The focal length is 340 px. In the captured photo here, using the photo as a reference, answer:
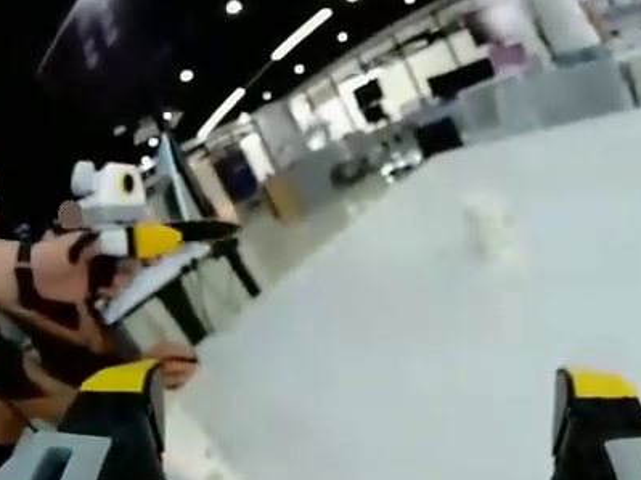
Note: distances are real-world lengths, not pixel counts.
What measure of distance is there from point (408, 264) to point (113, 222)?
425 millimetres

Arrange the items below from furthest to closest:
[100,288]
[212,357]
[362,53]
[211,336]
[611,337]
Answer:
[362,53], [211,336], [212,357], [100,288], [611,337]

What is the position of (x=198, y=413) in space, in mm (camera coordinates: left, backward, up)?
(172, -405, -238)

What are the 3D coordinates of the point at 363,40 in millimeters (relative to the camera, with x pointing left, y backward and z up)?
(-644, -4855, 3243)

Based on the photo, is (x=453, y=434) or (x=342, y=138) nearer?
(x=453, y=434)

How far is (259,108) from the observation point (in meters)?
5.06

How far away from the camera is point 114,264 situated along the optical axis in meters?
0.35

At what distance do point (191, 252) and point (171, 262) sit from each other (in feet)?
0.31

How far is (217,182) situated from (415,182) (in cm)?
472.8

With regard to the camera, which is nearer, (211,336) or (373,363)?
(373,363)

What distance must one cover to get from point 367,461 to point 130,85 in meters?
0.76

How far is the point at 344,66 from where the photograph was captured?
498.7 cm

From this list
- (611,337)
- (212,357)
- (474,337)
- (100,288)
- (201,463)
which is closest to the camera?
(611,337)

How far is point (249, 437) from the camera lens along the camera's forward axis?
322 mm

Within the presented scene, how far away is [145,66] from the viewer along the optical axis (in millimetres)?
559

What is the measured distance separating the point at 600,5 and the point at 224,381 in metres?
5.12

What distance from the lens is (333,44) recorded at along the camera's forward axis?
484.8 centimetres

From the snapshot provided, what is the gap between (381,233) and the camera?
2.362ft

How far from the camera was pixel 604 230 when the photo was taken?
1.040ft

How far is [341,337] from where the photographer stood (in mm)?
432

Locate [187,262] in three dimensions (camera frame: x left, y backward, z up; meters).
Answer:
(0.261, -0.632, -0.046)

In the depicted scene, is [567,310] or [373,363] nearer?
[567,310]

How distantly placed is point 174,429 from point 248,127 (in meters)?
5.34
